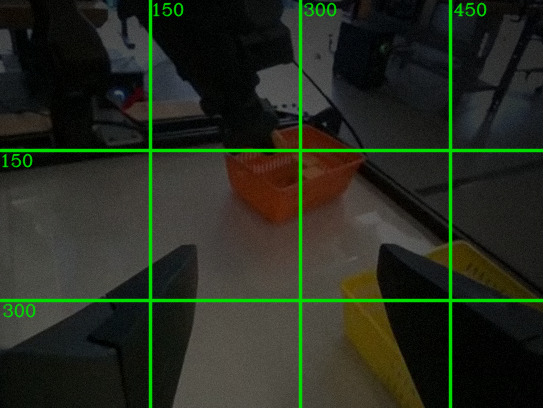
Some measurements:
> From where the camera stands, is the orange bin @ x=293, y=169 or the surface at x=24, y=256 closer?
the surface at x=24, y=256
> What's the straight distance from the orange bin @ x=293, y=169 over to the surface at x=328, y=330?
9.6 inches
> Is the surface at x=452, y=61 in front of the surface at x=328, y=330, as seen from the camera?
no
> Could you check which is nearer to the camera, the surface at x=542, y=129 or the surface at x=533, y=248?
the surface at x=533, y=248
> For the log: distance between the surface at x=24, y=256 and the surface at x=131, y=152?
8.7 inches
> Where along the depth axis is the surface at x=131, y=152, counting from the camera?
22.1 inches
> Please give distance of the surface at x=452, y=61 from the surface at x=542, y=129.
33.9 inches
